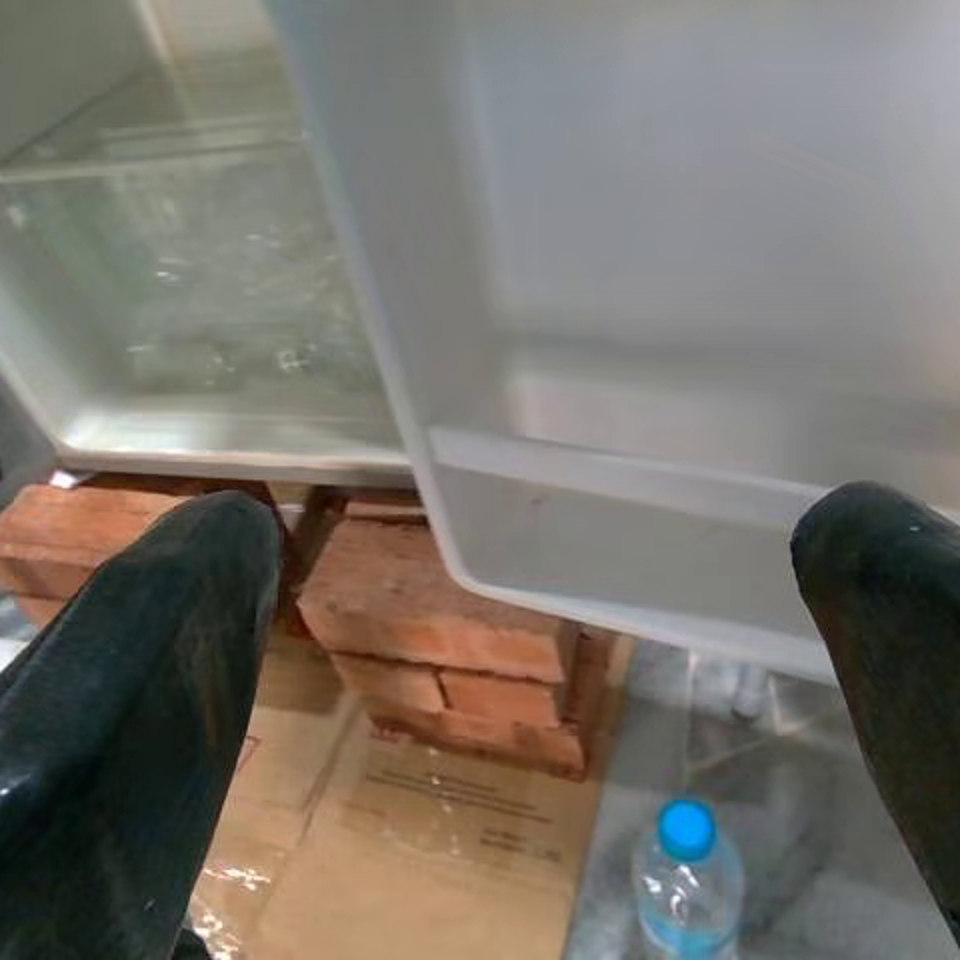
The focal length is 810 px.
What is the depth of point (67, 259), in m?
0.718
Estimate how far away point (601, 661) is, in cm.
74.8
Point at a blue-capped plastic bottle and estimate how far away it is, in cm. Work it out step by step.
Position in the image: (687, 869)
Edges: (633, 879), (743, 879)
Size in the image = 743 - 633 = 110 px
True size ≈ 6.7 cm
Depth = focal length · true size / size in the image = 810 · 6.7 / 110 = 49.3 cm
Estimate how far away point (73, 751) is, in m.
0.057
